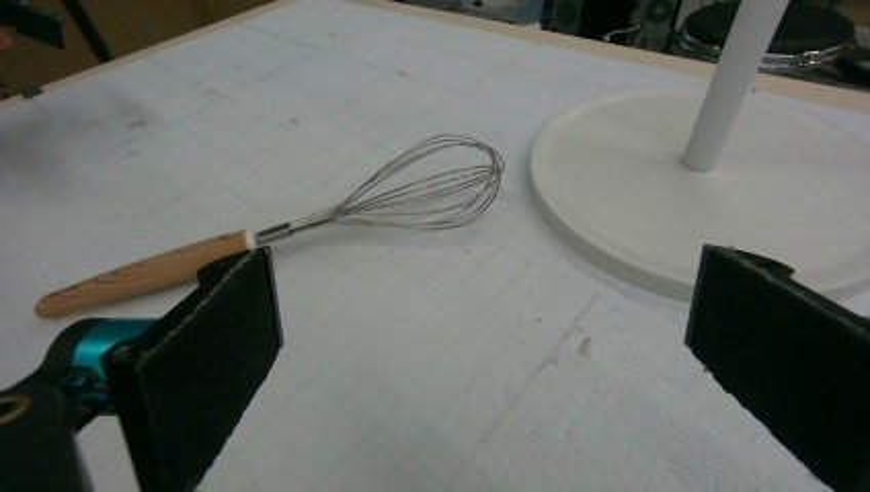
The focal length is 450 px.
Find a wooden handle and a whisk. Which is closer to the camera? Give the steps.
Wooden handle: at (165, 271), depth ≈ 24.6 cm
Whisk: at (440, 199), depth ≈ 29.0 cm
Comparison: 24.6 < 29.0
Closer to the camera: wooden handle
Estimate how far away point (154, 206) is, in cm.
31.7
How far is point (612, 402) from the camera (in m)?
0.184
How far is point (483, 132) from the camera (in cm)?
34.4
